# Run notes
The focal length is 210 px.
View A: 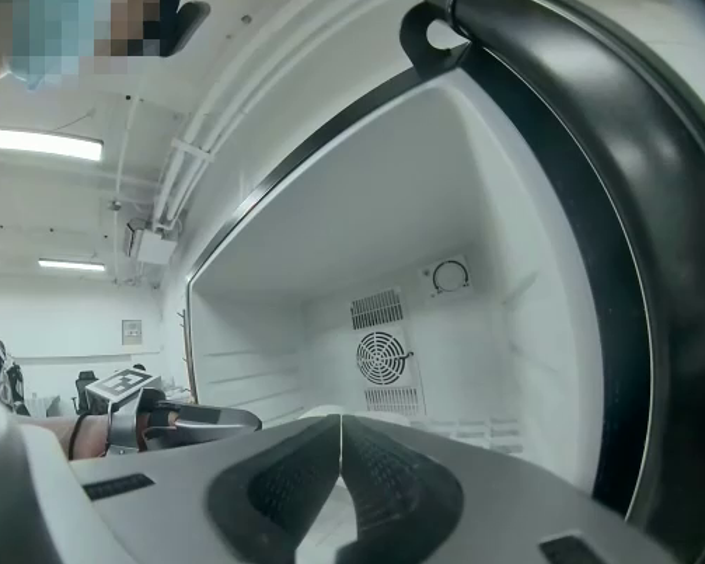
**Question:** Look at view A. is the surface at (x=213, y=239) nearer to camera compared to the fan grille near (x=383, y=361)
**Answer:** yep

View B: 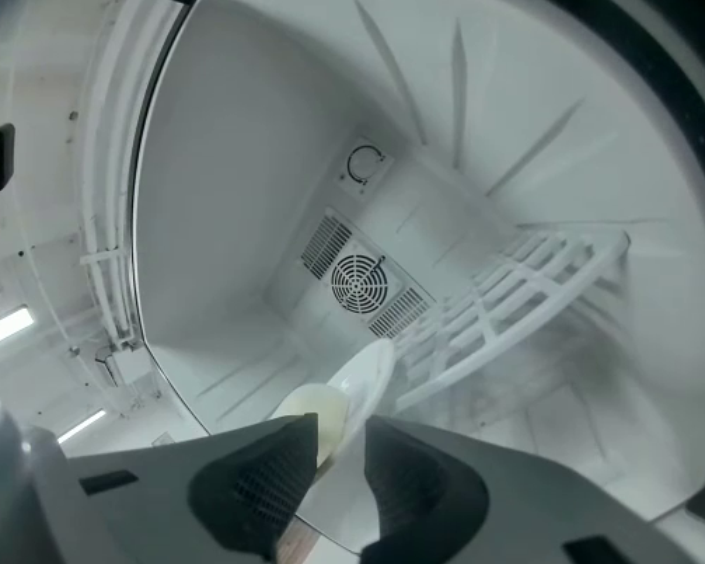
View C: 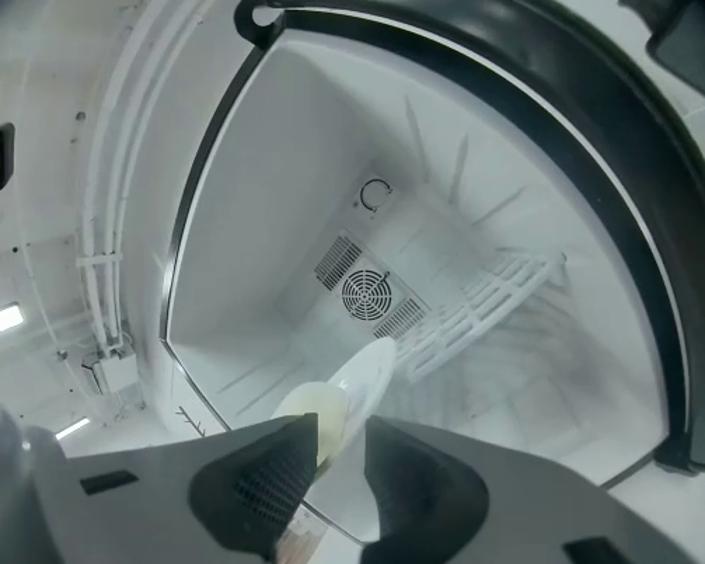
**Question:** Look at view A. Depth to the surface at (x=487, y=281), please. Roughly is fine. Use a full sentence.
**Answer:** The distance from the camera to the surface at (x=487, y=281) is 9 in.

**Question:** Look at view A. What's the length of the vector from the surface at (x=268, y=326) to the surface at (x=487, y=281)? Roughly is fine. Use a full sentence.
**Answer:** The surface at (x=268, y=326) and the surface at (x=487, y=281) sit about 14 in from each other.

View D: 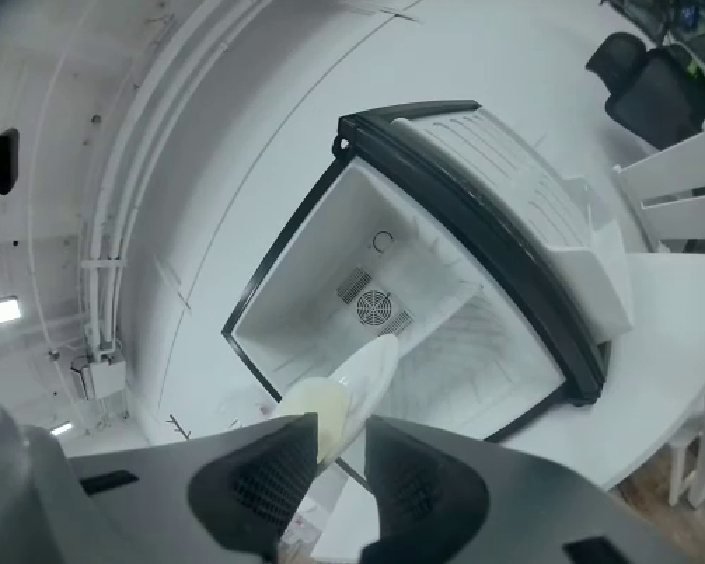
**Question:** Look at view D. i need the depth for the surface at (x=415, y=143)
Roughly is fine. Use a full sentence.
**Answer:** The depth of the surface at (x=415, y=143) is 8 in.

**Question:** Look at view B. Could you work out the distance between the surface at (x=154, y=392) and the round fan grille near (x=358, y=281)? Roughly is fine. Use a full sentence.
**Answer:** In the real scene, the surface at (x=154, y=392) and the round fan grille near (x=358, y=281) are separated by 222 in, point to point.

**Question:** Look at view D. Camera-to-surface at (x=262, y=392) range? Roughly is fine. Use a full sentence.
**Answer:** Seen from the camera, the surface at (x=262, y=392) lies at a depth of 49 in.

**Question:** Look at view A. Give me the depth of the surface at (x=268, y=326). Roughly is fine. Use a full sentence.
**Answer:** Relative to the camera, the surface at (x=268, y=326) sits at a depth of 14 in.

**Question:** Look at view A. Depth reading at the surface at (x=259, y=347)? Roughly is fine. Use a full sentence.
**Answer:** The range from the camera to the surface at (x=259, y=347) is 13 in.

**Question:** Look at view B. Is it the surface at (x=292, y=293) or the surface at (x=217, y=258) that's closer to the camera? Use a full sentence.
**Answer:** Between the surface at (x=292, y=293) and the surface at (x=217, y=258), the lens is nearest to the surface at (x=217, y=258).

